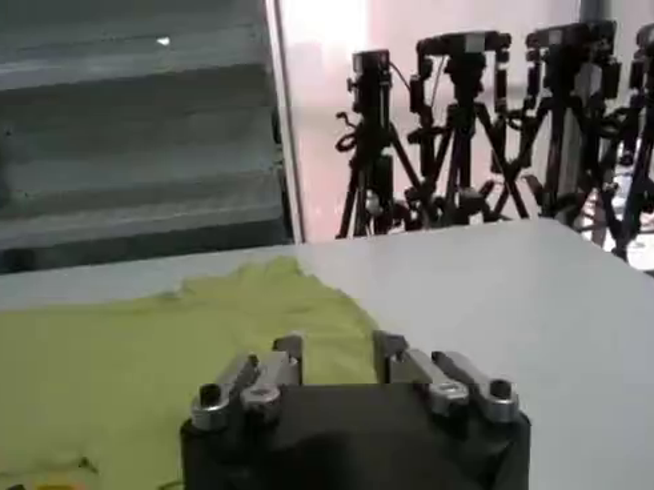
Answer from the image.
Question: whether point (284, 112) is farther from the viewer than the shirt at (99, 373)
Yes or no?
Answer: Yes

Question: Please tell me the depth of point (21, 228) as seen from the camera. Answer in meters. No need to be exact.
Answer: Around 1.15m

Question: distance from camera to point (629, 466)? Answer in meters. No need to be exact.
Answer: Around 0.26m

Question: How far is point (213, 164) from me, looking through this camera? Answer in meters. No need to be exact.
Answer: Around 1.42m

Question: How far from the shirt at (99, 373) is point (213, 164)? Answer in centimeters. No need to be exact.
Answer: Around 110cm

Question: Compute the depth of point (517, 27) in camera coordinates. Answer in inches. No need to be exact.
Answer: Around 61in

